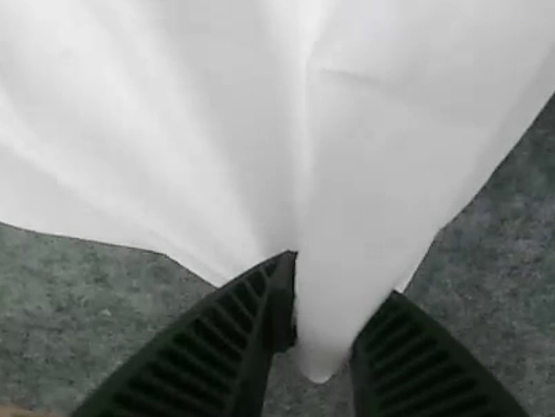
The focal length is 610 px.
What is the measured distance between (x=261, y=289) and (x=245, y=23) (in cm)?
5.5

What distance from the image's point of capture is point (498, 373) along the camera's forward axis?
0.539 feet

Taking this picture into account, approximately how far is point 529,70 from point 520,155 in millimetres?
21

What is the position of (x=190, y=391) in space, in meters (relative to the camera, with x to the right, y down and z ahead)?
(-0.013, 0.027, 0.095)

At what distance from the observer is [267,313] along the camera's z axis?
116 millimetres

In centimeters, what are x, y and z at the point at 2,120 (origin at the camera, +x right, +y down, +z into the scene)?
(-5.9, -1.9, 14.2)

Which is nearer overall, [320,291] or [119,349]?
[320,291]

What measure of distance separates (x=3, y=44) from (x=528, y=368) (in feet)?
0.49

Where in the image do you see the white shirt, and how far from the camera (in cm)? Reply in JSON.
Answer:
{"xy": [316, 48], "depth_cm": 13.1}

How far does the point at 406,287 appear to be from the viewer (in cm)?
15.6

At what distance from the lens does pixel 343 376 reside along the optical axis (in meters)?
0.17

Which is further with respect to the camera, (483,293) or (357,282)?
(483,293)

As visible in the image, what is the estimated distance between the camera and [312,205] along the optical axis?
0.14 meters

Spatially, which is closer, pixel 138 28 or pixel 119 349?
pixel 138 28

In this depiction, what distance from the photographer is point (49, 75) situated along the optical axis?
13.8 centimetres

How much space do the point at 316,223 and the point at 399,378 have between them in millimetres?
51

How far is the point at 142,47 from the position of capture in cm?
13.2

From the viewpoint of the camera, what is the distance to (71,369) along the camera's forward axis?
18.5cm
